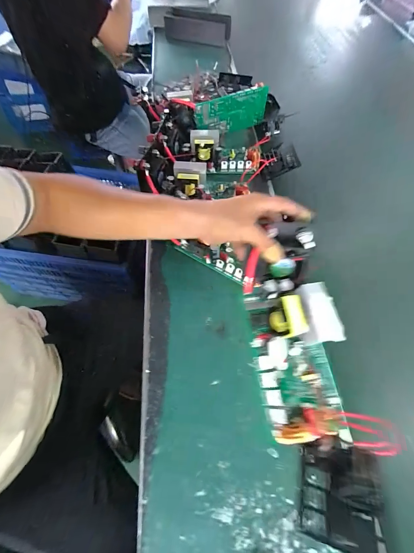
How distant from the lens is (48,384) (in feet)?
1.412

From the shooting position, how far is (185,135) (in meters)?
0.683

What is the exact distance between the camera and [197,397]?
1.256 ft

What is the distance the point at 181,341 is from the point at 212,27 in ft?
3.815

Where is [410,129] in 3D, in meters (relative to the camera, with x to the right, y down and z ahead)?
(0.896, -0.644, 1.110)

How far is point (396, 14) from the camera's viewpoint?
1.243 metres

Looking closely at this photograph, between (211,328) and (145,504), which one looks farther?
(211,328)

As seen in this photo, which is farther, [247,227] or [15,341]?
[15,341]

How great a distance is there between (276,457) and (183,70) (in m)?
1.279

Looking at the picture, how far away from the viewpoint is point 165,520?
0.304m

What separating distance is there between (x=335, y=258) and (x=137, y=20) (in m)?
1.451

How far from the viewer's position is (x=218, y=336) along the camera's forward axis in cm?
42.2

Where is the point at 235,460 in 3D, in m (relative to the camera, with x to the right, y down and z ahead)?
(0.038, 0.243, 0.334)

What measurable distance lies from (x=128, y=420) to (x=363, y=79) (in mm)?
1853

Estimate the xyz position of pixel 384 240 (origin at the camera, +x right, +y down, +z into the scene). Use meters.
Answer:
(0.726, -0.148, 1.033)

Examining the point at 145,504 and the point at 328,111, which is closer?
the point at 145,504

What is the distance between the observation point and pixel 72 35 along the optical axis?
3.355 ft

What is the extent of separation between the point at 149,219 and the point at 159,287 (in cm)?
15.0

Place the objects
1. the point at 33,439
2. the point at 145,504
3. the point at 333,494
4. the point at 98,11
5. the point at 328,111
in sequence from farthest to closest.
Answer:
the point at 328,111, the point at 98,11, the point at 33,439, the point at 145,504, the point at 333,494

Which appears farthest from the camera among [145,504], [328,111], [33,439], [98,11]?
[328,111]

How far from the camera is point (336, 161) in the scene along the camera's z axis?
1.329 metres

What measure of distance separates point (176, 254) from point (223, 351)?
20.4 centimetres

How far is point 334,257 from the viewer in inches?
45.21
